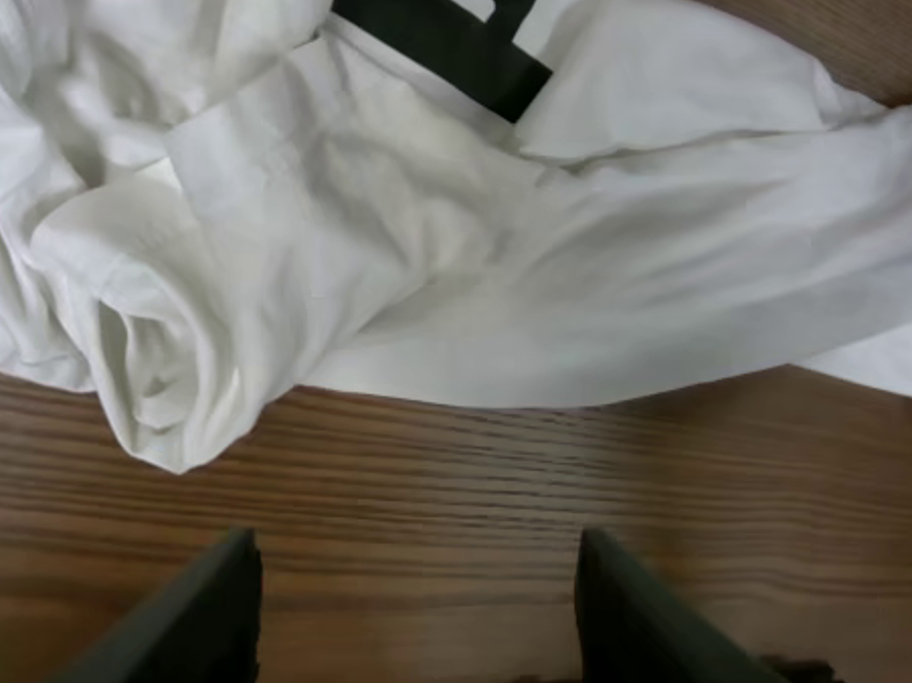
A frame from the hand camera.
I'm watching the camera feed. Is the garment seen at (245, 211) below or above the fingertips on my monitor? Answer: In the shot, the garment seen at (245, 211) is above the fingertips.
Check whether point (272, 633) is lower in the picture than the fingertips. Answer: Yes.
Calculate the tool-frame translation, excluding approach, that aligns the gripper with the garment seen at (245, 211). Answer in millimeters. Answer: It's 44 millimeters left and 26 millimeters up in the gripper's frame.
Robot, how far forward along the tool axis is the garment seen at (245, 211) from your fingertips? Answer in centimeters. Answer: 9.0 centimeters or so.
